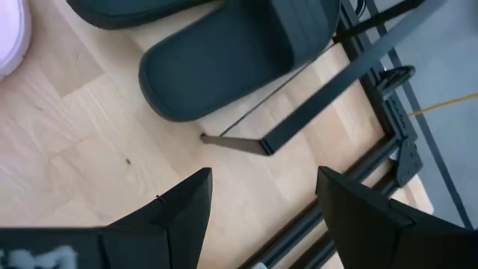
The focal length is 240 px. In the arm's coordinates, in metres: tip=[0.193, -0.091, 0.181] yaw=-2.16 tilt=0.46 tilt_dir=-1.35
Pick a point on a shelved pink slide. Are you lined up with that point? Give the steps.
Shelved pink slide: at (16, 18)
Spot straight below the gripper: (195, 146)
Gap right in the image ≈ -0.163 m
Gap up in the image ≈ 0.117 m
Image right, in the arm's axes = (cos(yaw), sin(yaw)) = (cos(-2.16), sin(-2.16)) = (-0.556, -0.831)
Image up, in the arm's axes = (-sin(yaw), cos(yaw)) = (0.831, -0.556)
Move = gap right * image right + gap up * image up = -0.163 * (-0.556, -0.831) + 0.117 * (0.831, -0.556) = (0.188, 0.070) m
Target = tip + move = (0.193, -0.091) + (0.188, 0.070) = (0.381, -0.021) m
Distance to move = sqrt(0.188^2 + 0.070^2) = 0.201 m
Lined up (within 0.02 m)? 0.201 >= 0.02, so no
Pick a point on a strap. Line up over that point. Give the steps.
Strap: at (304, 16)
Spot straight below the gripper: (195, 146)
Gap right in the image ≈ 0.085 m
Gap up in the image ≈ 0.128 m
Image right, in the arm's axes = (cos(yaw), sin(yaw)) = (cos(-2.16), sin(-2.16)) = (-0.556, -0.831)
Image up, in the arm's axes = (-sin(yaw), cos(yaw)) = (0.831, -0.556)
Move = gap right * image right + gap up * image up = 0.085 * (-0.556, -0.831) + 0.128 * (0.831, -0.556) = (0.059, -0.142) m
Target = tip + move = (0.193, -0.091) + (0.059, -0.142) = (0.252, -0.233) m
Distance to move = sqrt(0.059^2 + (-0.142)^2) = 0.154 m
Already lined up (within 0.02 m)? 0.154 >= 0.02, so no
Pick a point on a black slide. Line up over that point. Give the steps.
Black slide: at (259, 36)
Spot straight below the gripper: (195, 146)
Gap right in the image ≈ 0.050 m
Gap up in the image ≈ 0.111 m
Image right, in the arm's axes = (cos(yaw), sin(yaw)) = (cos(-2.16), sin(-2.16)) = (-0.556, -0.831)
Image up, in the arm's axes = (-sin(yaw), cos(yaw)) = (0.831, -0.556)
Move = gap right * image right + gap up * image up = 0.050 * (-0.556, -0.831) + 0.111 * (0.831, -0.556) = (0.064, -0.103) m
Target = tip + move = (0.193, -0.091) + (0.064, -0.103) = (0.257, -0.194) m
Distance to move = sqrt(0.064^2 + (-0.103)^2) = 0.121 m
Already lined up (within 0.02 m)? 0.121 >= 0.02, so no
